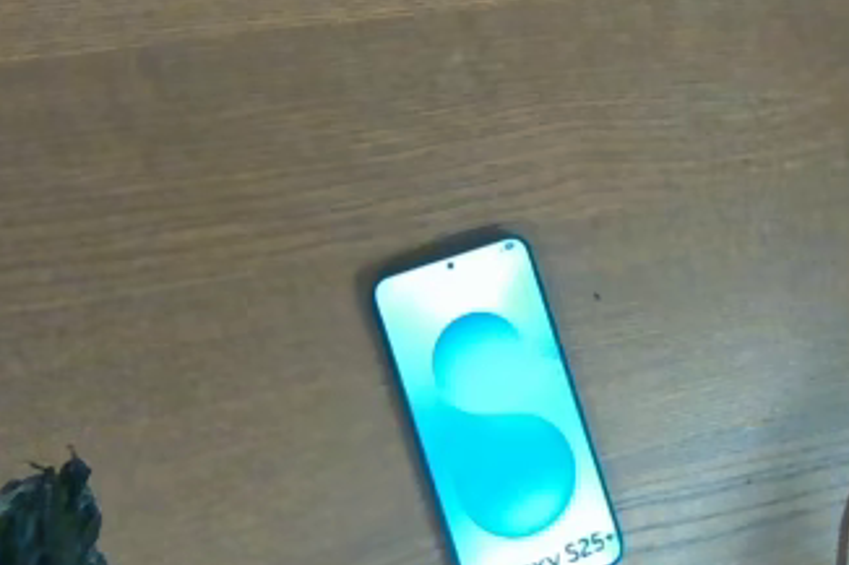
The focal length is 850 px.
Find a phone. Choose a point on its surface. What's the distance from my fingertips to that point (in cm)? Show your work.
Where the fingertips would meet: pixel (490, 530), depth ≈ 9.5 cm
Phone: pixel (464, 318), depth ≈ 37.5 cm
Forward = object depth - fingertip depth = 37.5 - 9.5 = 28.0 cm
Right of the fingertips ≈ -1.4 cm
Down from the fingertips ≈ 0.5 cm
Distance = √(forward² + right² + down²) = √(28.0² + (-1.4)² + 0.5²) = 28.0 cm
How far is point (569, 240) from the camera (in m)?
0.40
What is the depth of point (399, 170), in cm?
38.6
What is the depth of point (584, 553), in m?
0.38
